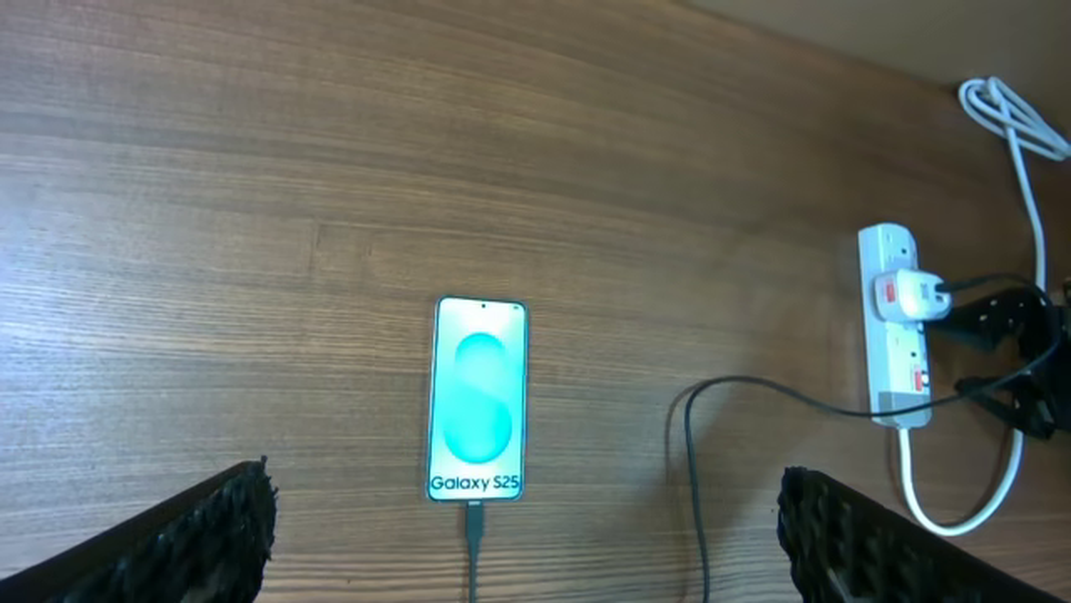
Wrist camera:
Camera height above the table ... 402 millimeters
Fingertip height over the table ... 308 millimeters
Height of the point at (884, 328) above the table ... 21 millimeters
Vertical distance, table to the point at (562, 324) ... 0 millimeters
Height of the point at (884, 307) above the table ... 31 millimeters
